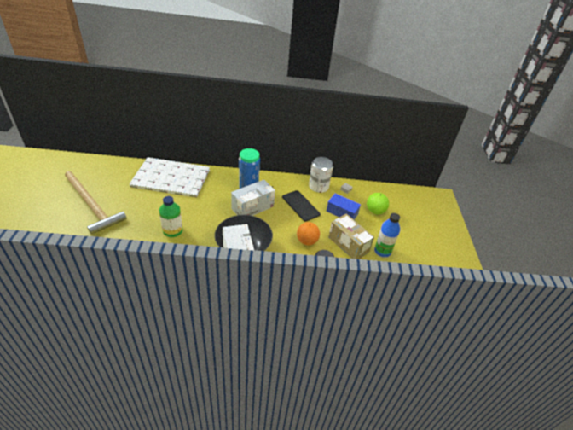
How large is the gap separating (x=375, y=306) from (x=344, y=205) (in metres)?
0.78

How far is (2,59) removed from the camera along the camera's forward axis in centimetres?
147.7

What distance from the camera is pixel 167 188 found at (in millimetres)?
1412

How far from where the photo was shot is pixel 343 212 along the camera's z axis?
4.488ft

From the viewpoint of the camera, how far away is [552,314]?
60.9 cm

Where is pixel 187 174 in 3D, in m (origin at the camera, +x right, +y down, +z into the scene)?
(-0.354, -0.145, 1.474)

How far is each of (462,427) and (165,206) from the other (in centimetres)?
95.4

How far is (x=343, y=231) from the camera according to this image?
1243 millimetres

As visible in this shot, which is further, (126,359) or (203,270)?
(126,359)

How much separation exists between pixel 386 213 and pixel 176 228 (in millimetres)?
707

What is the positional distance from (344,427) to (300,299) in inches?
20.35

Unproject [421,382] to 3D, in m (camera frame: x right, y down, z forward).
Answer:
(0.261, 0.324, 0.780)

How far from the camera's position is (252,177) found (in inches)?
54.72

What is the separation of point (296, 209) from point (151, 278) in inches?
33.07

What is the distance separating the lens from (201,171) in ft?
4.90

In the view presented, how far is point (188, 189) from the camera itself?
4.642ft

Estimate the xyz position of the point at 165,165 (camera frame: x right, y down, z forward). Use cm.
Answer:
(-43.7, -18.1, 150.3)

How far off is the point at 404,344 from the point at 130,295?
0.45 meters

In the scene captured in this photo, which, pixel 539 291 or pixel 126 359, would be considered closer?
pixel 539 291

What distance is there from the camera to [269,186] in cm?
136.6
